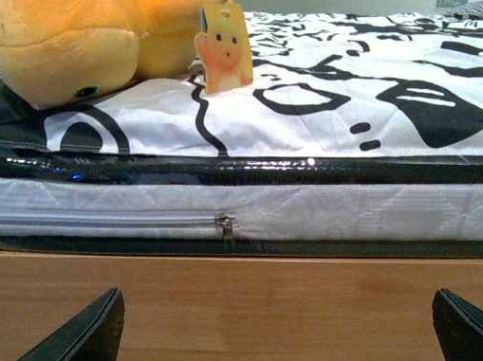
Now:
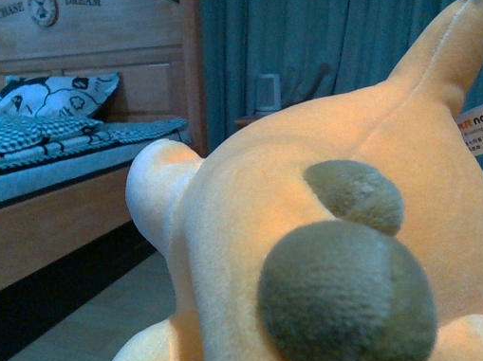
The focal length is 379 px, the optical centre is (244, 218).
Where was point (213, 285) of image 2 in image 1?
moved
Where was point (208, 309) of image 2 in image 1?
moved
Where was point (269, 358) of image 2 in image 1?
moved
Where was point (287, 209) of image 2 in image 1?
moved
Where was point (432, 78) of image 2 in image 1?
out of view
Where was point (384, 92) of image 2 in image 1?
out of view
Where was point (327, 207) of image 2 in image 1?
moved
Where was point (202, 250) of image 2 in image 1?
moved
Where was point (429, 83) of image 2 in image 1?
out of view
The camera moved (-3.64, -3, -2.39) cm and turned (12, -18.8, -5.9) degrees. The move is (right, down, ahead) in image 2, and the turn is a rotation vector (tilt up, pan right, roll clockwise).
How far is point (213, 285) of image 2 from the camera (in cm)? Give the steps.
Same point in image 1: it moved, so can't triangulate
Depth by eye ~ 6.6 cm
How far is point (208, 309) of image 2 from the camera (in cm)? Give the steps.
Same point in image 1: it moved, so can't triangulate
Depth by eye ~ 6.5 cm
